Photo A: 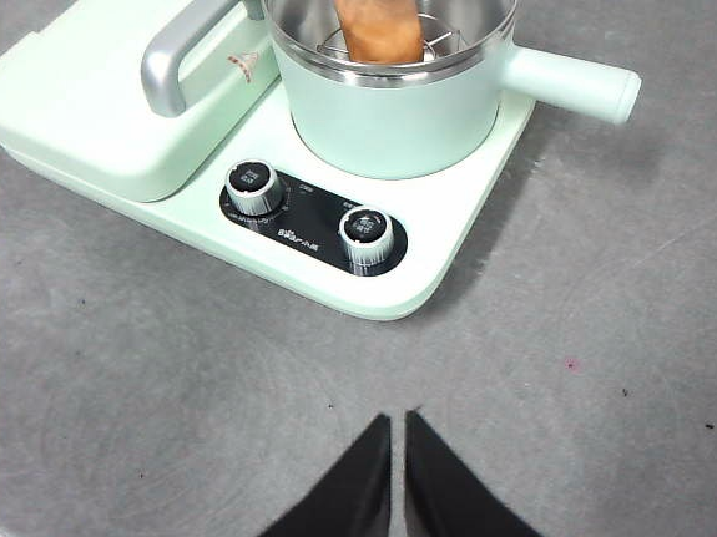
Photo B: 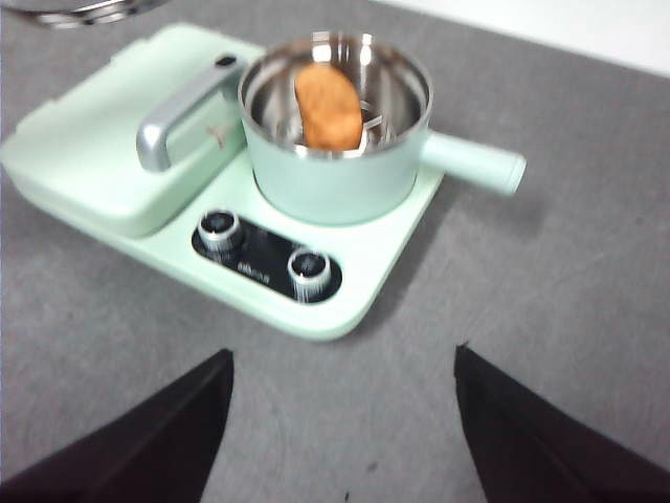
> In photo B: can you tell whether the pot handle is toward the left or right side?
right
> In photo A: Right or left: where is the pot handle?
right
